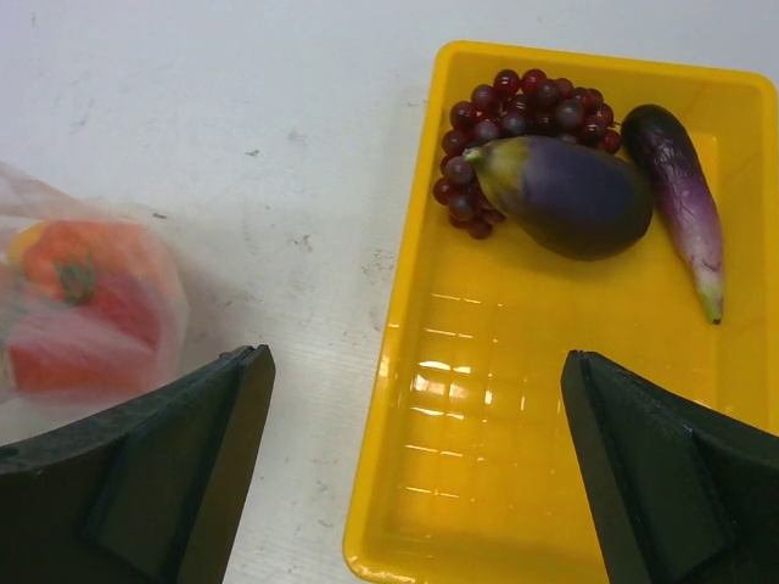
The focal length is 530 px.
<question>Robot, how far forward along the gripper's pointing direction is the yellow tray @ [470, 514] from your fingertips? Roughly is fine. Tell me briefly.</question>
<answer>Still 3 cm.</answer>
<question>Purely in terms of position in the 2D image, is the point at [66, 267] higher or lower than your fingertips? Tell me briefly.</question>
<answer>In the 2D image, the point at [66, 267] appears higher than the fingertips.</answer>
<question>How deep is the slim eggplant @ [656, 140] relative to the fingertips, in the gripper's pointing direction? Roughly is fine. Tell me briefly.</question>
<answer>25 cm more.</answer>
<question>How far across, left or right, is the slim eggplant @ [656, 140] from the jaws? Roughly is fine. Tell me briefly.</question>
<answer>Close to 17 cm right.</answer>
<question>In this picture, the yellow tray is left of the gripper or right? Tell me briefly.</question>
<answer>Right, as far as I can tell.</answer>
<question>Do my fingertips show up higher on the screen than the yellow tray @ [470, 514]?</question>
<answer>Yes.</answer>
